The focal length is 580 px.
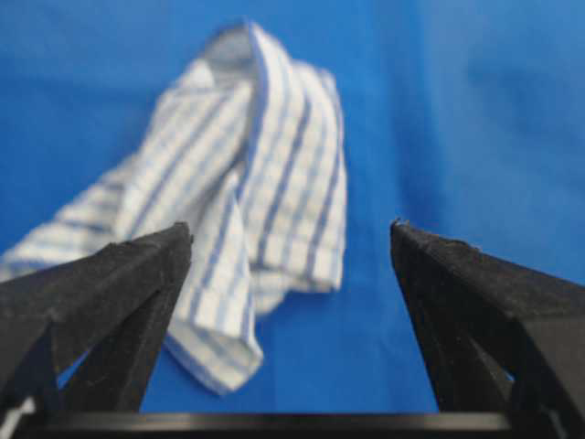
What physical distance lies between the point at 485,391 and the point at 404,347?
207 millimetres

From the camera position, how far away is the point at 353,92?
0.417 m

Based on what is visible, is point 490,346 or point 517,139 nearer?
point 490,346

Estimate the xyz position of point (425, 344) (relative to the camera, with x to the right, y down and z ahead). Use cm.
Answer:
(3.3, 3.0, 13.5)

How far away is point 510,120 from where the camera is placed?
0.411 m

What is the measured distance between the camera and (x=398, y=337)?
0.327m

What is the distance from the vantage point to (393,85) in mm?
422

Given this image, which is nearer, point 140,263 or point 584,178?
point 140,263

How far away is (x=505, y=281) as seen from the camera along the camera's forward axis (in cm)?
10.9

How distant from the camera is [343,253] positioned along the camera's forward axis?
1.160 feet

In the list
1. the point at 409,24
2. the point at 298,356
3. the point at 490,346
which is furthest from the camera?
the point at 409,24

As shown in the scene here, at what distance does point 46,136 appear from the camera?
377 millimetres

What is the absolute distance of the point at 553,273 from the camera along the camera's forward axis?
34.8 cm

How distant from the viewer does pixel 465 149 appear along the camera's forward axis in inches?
15.58

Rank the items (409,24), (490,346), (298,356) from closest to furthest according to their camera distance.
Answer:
(490,346) → (298,356) → (409,24)

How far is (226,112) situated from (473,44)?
8.64 inches

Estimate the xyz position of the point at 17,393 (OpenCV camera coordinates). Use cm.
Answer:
(-4.0, 2.7, 8.8)

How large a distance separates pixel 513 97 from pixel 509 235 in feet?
0.388

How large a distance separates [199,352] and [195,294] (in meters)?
0.031

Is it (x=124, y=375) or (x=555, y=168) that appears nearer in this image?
(x=124, y=375)

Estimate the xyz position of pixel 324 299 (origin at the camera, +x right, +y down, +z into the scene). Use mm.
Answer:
(24, 49, 339)

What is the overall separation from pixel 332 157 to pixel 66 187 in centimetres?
16.6

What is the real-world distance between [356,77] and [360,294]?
0.170 metres
